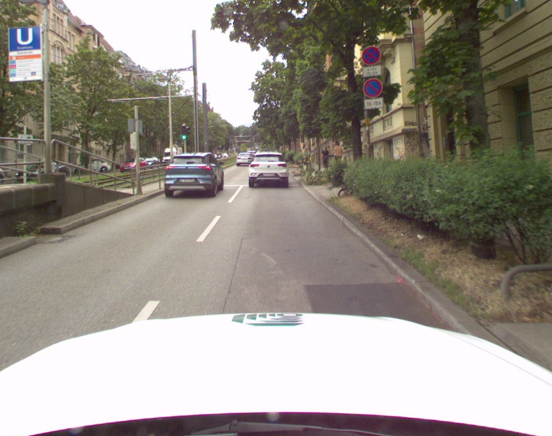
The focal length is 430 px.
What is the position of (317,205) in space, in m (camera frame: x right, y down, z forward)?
(1.16, -0.38, 12.48)

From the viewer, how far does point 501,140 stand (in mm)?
9814

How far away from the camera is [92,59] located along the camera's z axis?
4125 cm

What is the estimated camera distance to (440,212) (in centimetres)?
462

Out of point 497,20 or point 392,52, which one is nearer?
point 497,20

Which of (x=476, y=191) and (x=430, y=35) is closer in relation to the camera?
(x=476, y=191)

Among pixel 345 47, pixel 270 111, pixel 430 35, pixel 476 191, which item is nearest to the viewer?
pixel 476 191

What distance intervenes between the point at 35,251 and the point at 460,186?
20.4ft

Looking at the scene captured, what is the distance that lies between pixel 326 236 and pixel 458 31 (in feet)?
13.8

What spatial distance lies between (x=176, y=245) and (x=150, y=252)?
1.93ft

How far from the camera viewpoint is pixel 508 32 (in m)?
9.07

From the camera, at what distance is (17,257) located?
258 inches

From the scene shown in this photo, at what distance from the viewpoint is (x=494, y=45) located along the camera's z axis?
966cm

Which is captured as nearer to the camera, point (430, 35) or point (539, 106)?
point (430, 35)

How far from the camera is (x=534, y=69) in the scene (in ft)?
27.0

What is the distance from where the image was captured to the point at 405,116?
16.7 m

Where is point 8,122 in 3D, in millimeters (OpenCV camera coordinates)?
(-19353, -6758, 29984)

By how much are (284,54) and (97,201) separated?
6628 mm

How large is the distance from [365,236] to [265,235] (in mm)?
1843

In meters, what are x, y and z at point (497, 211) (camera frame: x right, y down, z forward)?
(1.99, -0.08, 4.03)

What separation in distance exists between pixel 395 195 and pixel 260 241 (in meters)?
2.50

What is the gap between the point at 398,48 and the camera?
16512 millimetres

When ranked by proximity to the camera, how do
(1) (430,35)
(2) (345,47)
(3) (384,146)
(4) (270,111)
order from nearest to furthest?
1. (1) (430,35)
2. (2) (345,47)
3. (3) (384,146)
4. (4) (270,111)
